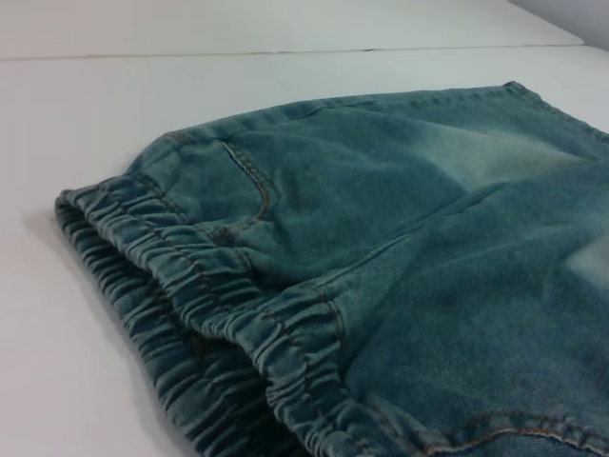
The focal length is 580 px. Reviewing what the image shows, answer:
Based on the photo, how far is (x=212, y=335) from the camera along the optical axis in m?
0.210

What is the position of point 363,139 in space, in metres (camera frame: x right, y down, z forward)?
(0.045, -0.064, 0.403)

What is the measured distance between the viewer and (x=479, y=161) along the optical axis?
417mm

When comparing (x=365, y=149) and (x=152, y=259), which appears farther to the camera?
(x=365, y=149)

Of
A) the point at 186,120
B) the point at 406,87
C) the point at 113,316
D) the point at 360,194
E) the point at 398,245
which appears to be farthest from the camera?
the point at 406,87

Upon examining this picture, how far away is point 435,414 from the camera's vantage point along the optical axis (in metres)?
0.222

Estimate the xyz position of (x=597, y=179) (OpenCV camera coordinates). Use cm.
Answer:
(20.6, -3.6, 40.4)

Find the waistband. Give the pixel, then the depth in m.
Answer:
(219, 315), 0.214 m

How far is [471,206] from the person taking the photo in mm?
339

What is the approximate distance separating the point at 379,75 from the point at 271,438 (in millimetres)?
417

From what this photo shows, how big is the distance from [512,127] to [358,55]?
167mm

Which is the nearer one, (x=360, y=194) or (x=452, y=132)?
(x=360, y=194)

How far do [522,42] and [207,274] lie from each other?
0.711m

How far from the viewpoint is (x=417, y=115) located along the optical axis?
477 millimetres

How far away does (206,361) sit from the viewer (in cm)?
21.6

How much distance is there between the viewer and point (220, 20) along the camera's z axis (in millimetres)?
559

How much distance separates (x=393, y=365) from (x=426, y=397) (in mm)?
18

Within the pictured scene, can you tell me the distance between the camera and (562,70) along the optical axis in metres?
0.722
